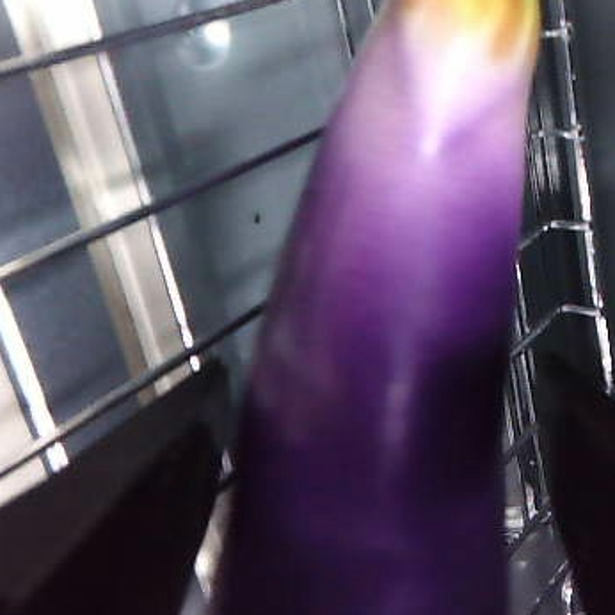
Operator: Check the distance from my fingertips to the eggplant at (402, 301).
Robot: The gap is 29 millimetres.
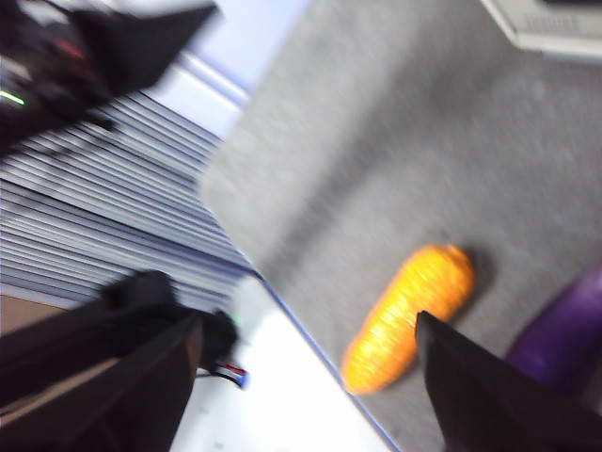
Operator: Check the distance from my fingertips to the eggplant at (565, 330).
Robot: The gap is 196 millimetres.
